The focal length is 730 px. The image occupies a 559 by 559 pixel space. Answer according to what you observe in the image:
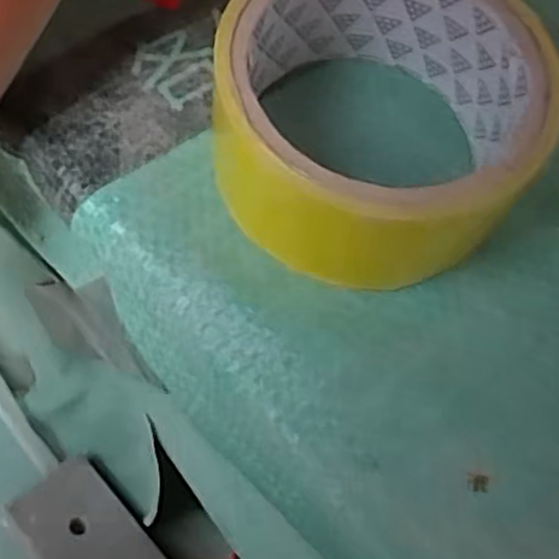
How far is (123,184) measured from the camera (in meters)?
0.215

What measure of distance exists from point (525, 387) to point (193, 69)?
14.1cm

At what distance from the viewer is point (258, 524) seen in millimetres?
273

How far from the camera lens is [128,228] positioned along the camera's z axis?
0.210 metres

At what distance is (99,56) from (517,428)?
0.171 metres

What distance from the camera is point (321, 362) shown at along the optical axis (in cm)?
20.2

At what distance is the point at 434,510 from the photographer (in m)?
0.190

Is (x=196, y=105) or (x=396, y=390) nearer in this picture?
(x=396, y=390)

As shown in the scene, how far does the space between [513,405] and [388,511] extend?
4.5 centimetres

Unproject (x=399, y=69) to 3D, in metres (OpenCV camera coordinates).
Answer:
(0.041, -0.073, 0.246)

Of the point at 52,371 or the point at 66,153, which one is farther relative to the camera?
the point at 52,371

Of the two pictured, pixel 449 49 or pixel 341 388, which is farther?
pixel 449 49

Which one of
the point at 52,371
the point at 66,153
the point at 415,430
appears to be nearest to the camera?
the point at 415,430

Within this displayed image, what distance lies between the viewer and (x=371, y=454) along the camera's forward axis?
19.5 centimetres

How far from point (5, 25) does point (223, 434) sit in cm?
13.1

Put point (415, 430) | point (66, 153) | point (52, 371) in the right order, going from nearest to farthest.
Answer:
point (415, 430)
point (66, 153)
point (52, 371)

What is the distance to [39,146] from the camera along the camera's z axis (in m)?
0.220

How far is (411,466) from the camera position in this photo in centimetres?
19.4

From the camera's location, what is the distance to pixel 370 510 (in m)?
0.191

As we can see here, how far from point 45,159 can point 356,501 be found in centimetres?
13.3

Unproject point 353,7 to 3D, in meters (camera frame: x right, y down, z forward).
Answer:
(0.023, -0.085, 0.221)

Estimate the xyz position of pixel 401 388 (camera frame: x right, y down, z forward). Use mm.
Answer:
(33, 28, 202)
